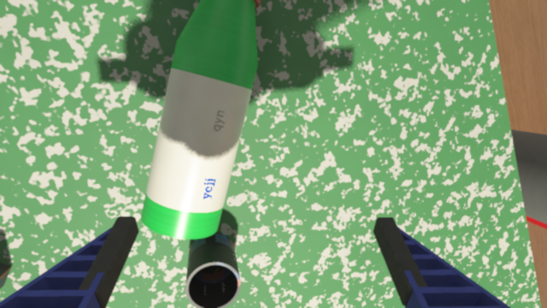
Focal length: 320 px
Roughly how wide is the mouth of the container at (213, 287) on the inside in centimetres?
~2.8 centimetres.
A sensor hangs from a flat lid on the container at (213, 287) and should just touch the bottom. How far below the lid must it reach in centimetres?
~3.5 centimetres.
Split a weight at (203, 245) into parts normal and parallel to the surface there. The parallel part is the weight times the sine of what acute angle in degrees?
~90°.
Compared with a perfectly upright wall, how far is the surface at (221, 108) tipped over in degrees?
~72°.
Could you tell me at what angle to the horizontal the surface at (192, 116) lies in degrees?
~15°.
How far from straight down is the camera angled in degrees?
~17°.
